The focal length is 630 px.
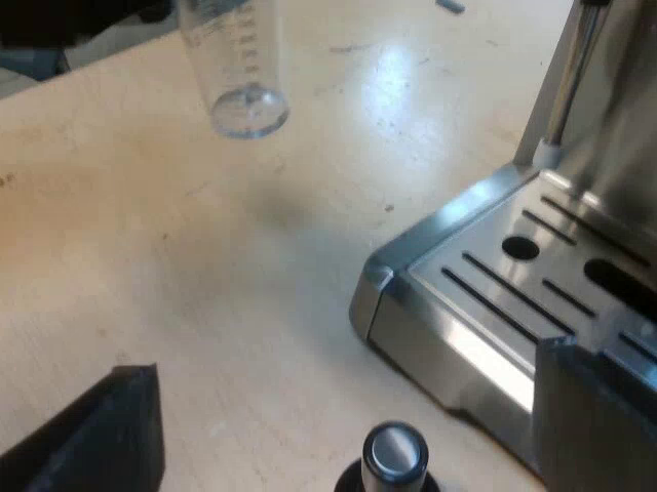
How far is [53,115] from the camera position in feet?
1.63

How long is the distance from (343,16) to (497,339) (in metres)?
0.41

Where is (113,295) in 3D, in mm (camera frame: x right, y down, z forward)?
(-133, 23, 374)

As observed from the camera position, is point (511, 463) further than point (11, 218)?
No

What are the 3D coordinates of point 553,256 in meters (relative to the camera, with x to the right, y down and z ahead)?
(0.109, 0.000, 0.317)

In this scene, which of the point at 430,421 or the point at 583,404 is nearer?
the point at 583,404

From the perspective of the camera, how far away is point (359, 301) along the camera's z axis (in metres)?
0.33

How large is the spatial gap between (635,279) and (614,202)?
0.154 feet

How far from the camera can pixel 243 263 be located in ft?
1.28

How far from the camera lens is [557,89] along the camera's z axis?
1.076ft

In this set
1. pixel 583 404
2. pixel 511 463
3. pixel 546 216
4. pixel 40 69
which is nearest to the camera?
pixel 583 404

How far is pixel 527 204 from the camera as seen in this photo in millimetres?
343

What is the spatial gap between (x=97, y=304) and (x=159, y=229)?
67 mm

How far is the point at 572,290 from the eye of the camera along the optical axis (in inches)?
11.93

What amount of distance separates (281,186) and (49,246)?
155 millimetres

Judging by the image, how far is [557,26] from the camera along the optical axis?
578 mm

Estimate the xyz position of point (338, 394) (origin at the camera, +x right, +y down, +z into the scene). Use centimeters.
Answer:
(0.0, 7.2, 32.8)

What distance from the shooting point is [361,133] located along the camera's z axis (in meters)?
0.48

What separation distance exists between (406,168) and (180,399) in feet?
0.74

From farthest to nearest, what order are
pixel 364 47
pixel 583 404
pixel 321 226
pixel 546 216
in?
pixel 364 47 → pixel 321 226 → pixel 546 216 → pixel 583 404

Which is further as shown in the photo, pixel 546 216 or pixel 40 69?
pixel 40 69

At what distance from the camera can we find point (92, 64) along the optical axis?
1.800ft

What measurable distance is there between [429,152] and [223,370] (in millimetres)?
226
